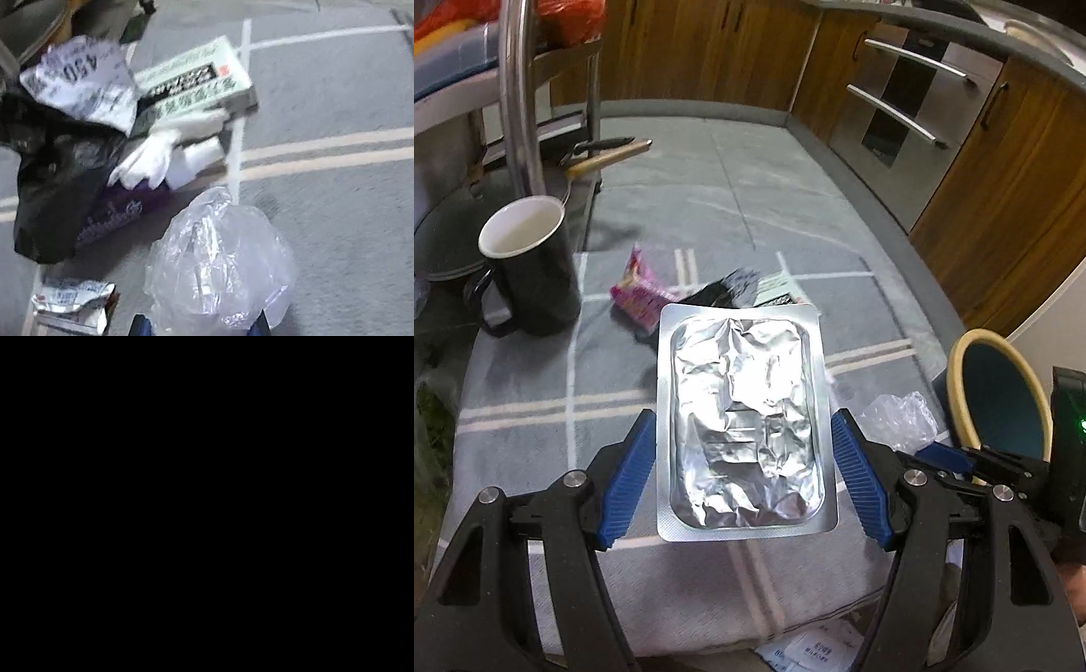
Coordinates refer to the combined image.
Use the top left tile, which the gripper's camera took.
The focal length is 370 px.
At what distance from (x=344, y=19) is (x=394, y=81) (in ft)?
0.299

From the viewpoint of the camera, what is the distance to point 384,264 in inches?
6.29

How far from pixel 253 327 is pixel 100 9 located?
2.610 feet

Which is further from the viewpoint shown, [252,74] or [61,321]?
[252,74]

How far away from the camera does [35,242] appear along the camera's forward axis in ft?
0.624

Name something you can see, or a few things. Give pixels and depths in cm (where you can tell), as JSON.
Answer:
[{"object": "box", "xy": [193, 76], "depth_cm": 26.3}, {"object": "crumpled clear plastic bag", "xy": [218, 256]}, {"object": "crumpled wrapper", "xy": [73, 304], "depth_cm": 18.6}, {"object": "black bag", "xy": [61, 173], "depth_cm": 19.6}]

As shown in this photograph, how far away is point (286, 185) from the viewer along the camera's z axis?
206 mm

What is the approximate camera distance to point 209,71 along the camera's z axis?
26.1 centimetres

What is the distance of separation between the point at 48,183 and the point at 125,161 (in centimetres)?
4.9

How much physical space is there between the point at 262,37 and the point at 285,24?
0.084 feet

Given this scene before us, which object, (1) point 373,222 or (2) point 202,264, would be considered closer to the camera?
(2) point 202,264

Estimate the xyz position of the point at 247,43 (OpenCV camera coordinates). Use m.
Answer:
(0.034, -0.106, 0.301)

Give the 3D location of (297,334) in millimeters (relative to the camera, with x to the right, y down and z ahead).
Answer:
(42, 75, 154)

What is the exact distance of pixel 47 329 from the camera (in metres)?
0.194

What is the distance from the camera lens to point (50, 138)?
0.210m

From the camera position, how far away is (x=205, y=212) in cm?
11.8

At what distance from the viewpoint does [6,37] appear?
563mm

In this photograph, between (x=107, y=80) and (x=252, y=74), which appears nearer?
(x=107, y=80)
